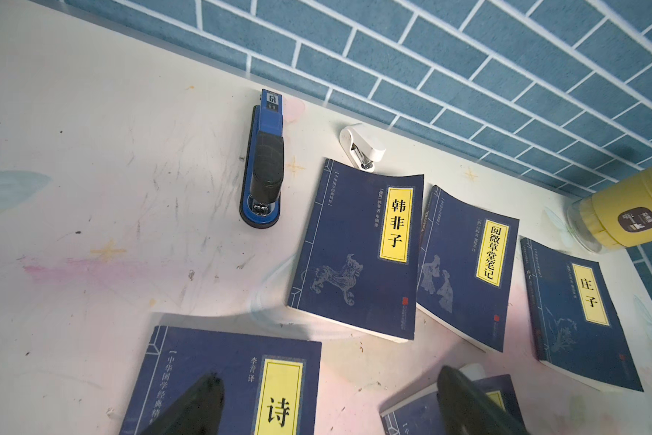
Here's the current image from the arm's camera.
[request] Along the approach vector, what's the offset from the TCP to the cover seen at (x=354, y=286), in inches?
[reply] 5.7 in along the approach axis.
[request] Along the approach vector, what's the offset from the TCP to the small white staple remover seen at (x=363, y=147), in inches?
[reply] 10.4 in along the approach axis.
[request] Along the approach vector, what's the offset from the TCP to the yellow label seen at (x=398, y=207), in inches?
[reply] 8.6 in along the approach axis.
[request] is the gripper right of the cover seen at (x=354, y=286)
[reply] No.
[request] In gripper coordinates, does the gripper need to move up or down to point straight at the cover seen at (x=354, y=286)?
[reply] In the gripper's own frame, the vertical direction toward the cover seen at (x=354, y=286) is down.
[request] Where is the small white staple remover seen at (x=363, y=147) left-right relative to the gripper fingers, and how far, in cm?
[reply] Best guess: 4.3 cm to the right.
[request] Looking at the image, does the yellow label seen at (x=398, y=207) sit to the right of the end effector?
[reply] Yes.
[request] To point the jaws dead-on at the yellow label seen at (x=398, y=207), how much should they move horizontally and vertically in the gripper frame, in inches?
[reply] It's 3.3 in to the right and 0.9 in down.
